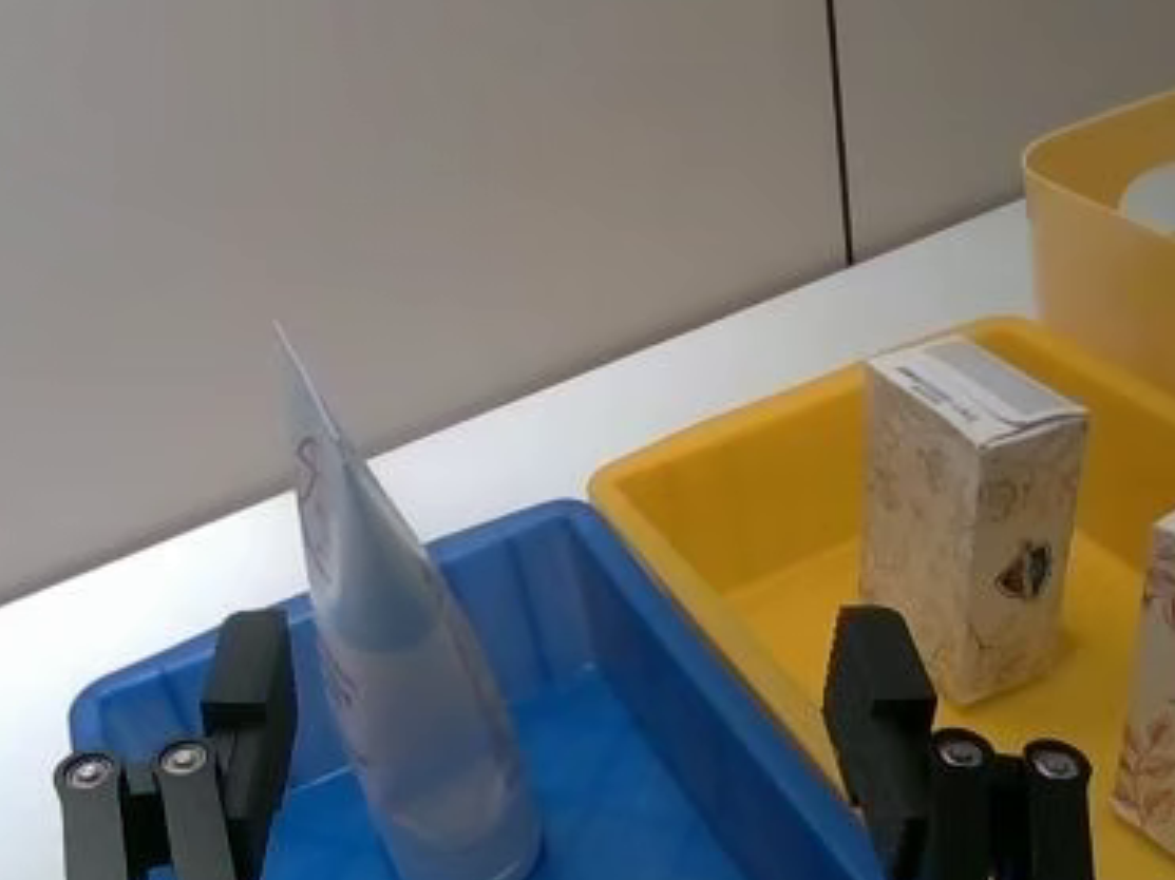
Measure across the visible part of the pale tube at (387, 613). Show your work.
Actual size: about 3.4 cm
Opposite edges: (320, 638), (451, 591)
Size in the image = sqrt((451 - 320)^2 + (638 - 591)^2) = 139 px
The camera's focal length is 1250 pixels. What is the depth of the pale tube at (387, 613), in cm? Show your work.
Depth = focal length * actual size / size in the image = 1250 * 3.4 / 139 = 30.6 cm
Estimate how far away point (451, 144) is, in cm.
56.0
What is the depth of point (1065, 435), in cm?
34.6
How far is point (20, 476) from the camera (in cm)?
53.6
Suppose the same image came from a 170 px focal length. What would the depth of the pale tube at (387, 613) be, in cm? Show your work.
Depth = focal length * actual size / size in the image = 170 * 3.4 / 139 = 4.2 cm
